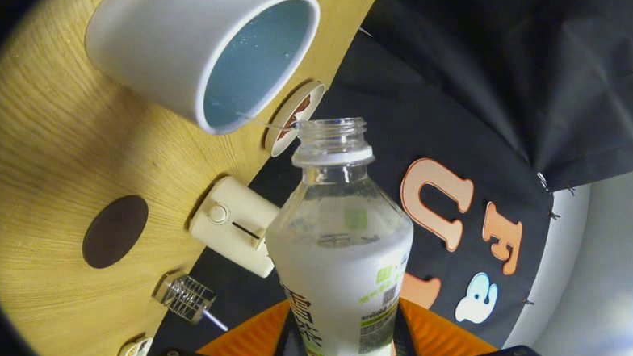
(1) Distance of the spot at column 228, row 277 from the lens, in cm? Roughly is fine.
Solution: 59 cm
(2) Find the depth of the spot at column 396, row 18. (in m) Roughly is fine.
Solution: 0.75 m
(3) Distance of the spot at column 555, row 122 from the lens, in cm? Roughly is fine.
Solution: 79 cm
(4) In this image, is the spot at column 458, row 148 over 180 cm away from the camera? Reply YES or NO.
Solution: NO
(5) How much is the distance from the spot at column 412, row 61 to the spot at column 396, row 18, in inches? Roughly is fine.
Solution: 8 in
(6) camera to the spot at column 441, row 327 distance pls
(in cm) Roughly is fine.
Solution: 9 cm
